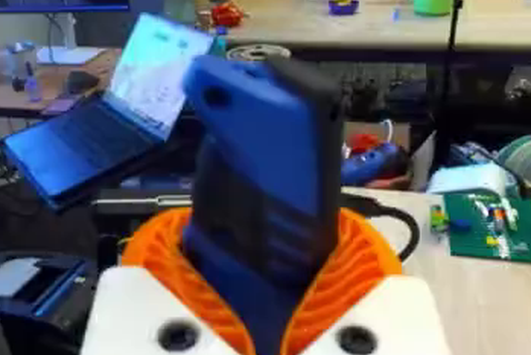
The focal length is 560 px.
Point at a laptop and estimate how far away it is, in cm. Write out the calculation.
Pixel: (72, 153)
Edge pixels: (34, 187), (204, 34)
Span in pixels = sqrt((204 - 34)^2 + (187 - 34)^2) = 229 px
Real span: about 43.5 cm
Depth = focal length * real span / span in pixels = 560 * 43.5 / 229 = 106.4 cm
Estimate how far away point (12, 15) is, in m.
2.996
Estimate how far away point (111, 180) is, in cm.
101.2
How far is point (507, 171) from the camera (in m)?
0.994
